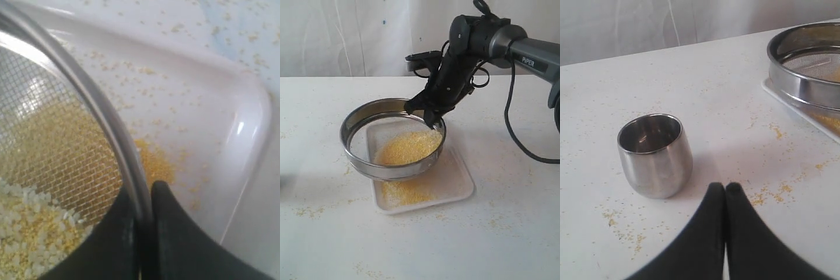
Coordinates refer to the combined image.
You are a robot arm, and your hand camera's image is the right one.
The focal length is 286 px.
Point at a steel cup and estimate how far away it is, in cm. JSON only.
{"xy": [656, 156], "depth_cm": 26.5}
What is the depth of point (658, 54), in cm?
65.9
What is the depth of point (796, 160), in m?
0.347
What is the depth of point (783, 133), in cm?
39.1
